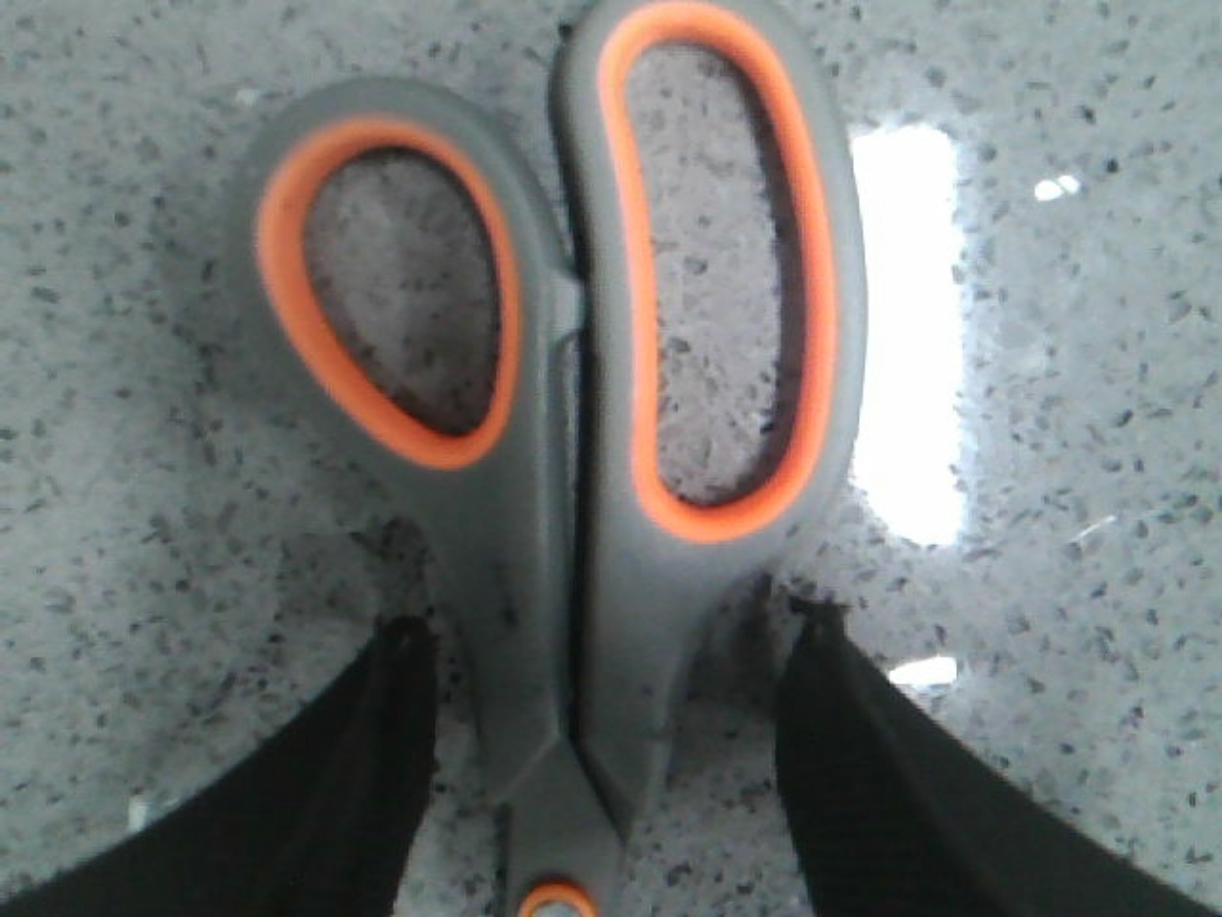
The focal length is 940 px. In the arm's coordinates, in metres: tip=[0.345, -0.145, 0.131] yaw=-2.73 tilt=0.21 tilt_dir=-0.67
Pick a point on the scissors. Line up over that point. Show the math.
Scissors: pixel (583, 591)
Where the gripper would land: (613, 664)
Offset right in the picture ≈ -0.004 m
Offset up in the picture ≈ 0.009 m
Picture right, in the arm's axes = (cos(yaw), sin(yaw)) = (cos(-2.73), sin(-2.73)) = (-0.916, -0.400)
Picture up, in the arm's axes = (-sin(yaw), cos(yaw)) = (0.400, -0.916)
Move = offset right × picture right + offset up × picture up = -0.004 × (-0.916, -0.400) + 0.009 × (0.400, -0.916) = (0.007, -0.007) m
New position = tip + move = (0.345, -0.145) + (0.007, -0.007) = (0.352, -0.152) m
Distance to move = √(0.007² + (-0.007)²) = 0.010 m
Lined up to begin with (within 0.02 m)? 0.010 < 0.02, so yes
